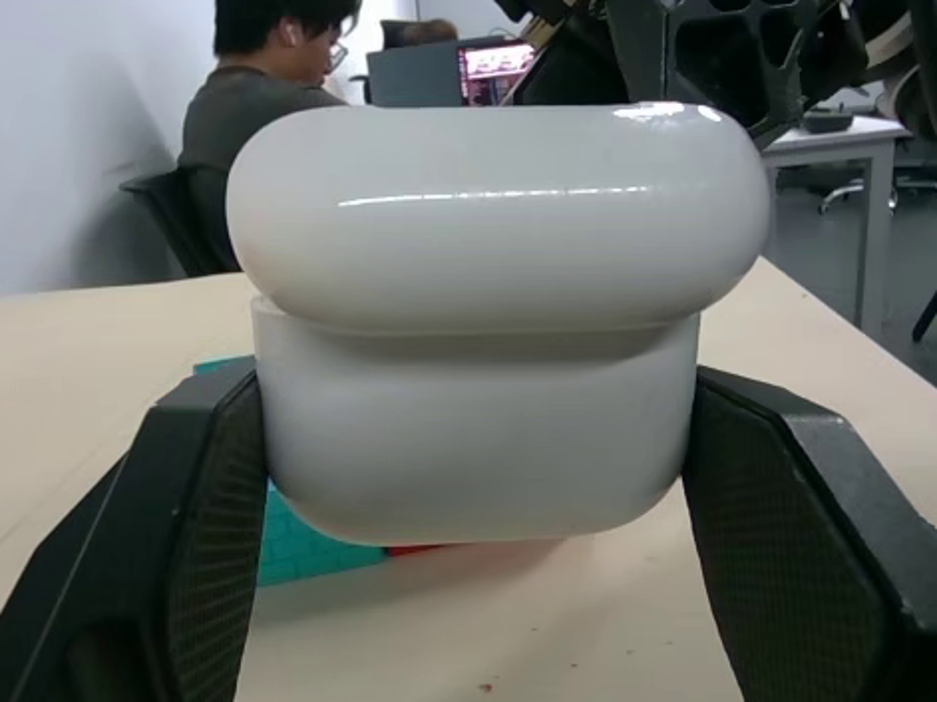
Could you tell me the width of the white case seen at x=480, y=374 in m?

0.050 m.

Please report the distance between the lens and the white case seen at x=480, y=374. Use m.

0.084 m.

